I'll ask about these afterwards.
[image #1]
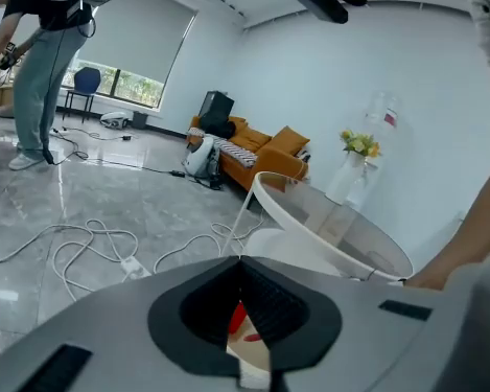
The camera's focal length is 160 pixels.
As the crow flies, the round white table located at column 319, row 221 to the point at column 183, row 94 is 321.2 cm.
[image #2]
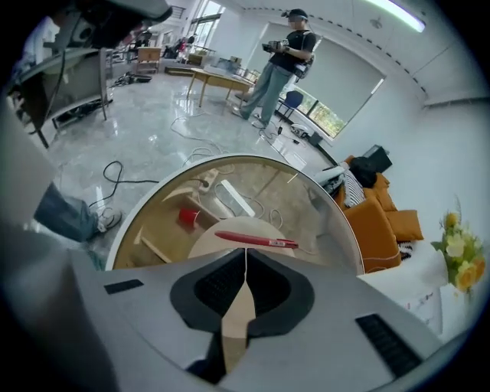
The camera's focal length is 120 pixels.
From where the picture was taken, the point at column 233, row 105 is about 183.7 cm away.
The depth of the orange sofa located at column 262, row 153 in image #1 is 114.6 cm.
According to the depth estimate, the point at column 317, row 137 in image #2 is 230.8 cm from the camera.
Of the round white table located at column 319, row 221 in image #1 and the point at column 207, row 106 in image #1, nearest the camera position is the round white table located at column 319, row 221 in image #1.
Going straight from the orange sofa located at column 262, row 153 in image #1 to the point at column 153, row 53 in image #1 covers 286.1 cm.
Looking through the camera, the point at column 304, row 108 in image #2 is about 247.0 cm away.
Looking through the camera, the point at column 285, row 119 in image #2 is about 271.9 cm away.
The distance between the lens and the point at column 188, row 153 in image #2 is 78.9 cm.
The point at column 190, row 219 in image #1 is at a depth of 89.0 cm.
